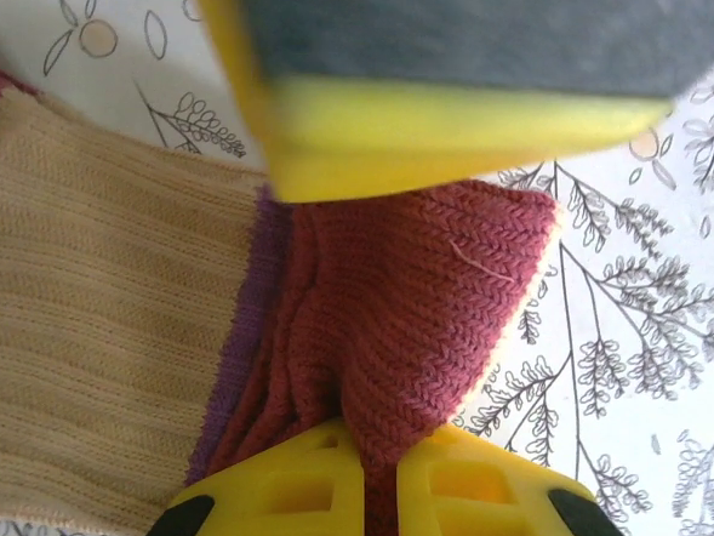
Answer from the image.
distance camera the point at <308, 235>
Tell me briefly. Relative to the camera, the point at <308, 235> sits at a depth of 0.093 m.
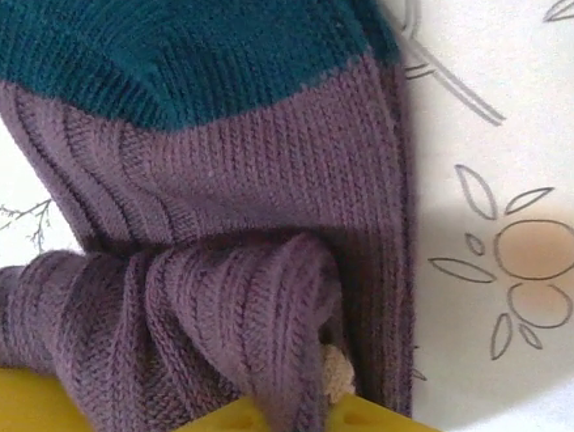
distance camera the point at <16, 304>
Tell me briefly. Relative to the camera, the point at <16, 304> sits at a depth of 0.103 m.
